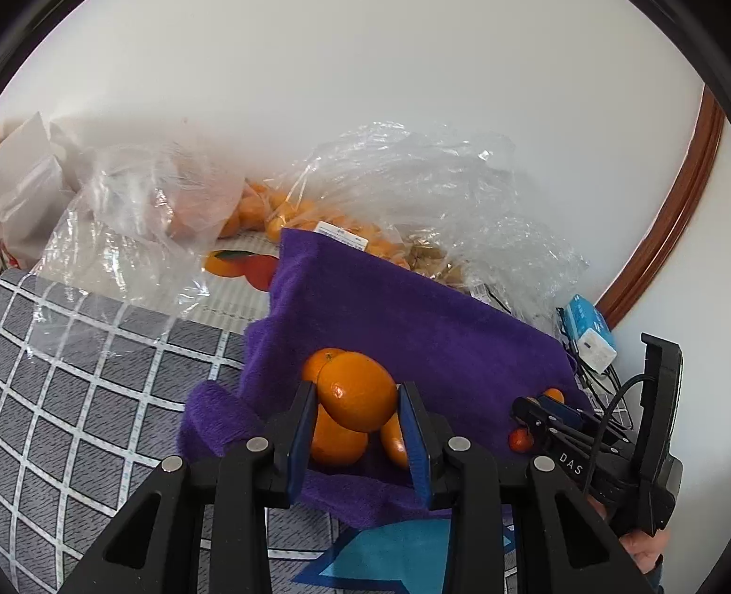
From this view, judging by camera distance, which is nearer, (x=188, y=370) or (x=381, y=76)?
(x=188, y=370)

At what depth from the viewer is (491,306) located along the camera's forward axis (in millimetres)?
298

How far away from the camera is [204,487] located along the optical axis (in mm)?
57

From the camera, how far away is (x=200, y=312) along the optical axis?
19.4 cm

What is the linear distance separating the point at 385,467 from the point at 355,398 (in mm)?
90

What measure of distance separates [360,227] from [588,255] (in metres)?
0.47

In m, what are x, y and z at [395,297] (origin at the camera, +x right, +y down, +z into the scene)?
(0.029, 0.000, 0.278)

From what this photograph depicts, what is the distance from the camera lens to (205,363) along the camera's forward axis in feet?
0.55

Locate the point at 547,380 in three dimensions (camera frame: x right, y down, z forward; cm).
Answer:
(22.2, 9.7, 29.2)

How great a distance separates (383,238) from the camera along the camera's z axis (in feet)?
1.03

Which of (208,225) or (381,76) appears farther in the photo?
(381,76)

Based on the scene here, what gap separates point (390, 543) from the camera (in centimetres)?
12.6

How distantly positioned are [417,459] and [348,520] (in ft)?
0.30

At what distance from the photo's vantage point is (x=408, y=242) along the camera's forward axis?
342 mm

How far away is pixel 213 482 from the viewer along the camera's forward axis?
0.06m

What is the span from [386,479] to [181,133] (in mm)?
442

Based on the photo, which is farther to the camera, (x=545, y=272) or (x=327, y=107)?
(x=545, y=272)
